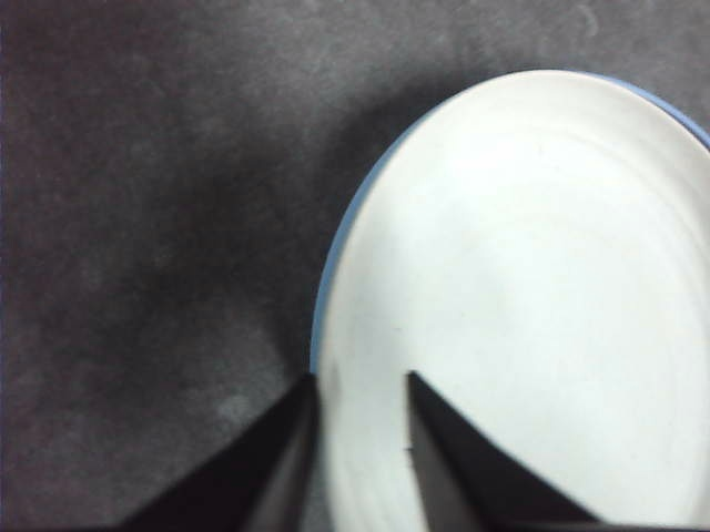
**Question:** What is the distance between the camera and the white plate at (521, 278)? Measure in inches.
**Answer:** 7.3 inches.

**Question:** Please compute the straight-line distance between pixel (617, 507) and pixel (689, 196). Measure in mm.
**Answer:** 124 millimetres.

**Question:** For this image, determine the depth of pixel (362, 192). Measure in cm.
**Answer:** 15.5 centimetres.

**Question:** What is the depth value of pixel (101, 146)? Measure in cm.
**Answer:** 15.6 centimetres.

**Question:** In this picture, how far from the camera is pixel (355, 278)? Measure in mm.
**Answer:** 150 millimetres.

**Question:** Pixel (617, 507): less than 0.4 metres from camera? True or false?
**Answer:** True.

